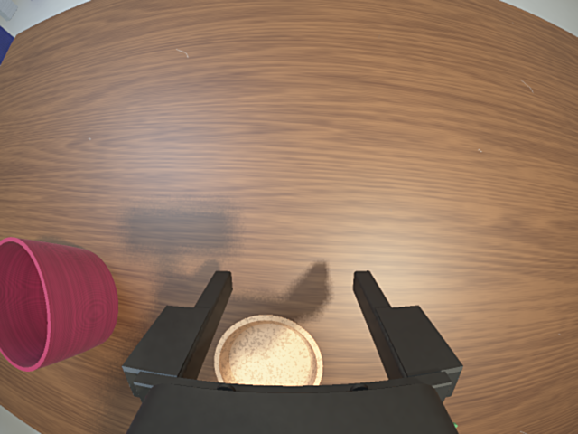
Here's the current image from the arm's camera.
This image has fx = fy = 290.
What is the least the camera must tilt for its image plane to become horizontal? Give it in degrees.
9°
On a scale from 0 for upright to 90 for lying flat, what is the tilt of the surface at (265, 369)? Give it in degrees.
90°
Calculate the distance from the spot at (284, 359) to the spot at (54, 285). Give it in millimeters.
168 mm
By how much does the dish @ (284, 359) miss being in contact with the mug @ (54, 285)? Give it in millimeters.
95 mm
